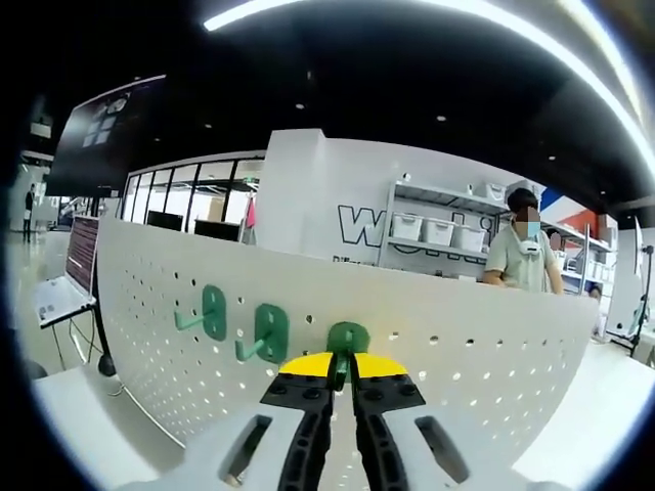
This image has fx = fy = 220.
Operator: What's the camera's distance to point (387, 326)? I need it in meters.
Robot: 0.119 meters
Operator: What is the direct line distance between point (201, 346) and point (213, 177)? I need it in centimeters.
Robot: 440.4 centimeters
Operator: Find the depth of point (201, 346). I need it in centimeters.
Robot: 14.5 centimeters
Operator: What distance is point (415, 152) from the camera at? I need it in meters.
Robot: 2.489 meters
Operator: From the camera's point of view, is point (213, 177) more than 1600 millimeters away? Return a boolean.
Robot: true
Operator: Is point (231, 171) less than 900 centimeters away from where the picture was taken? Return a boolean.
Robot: true
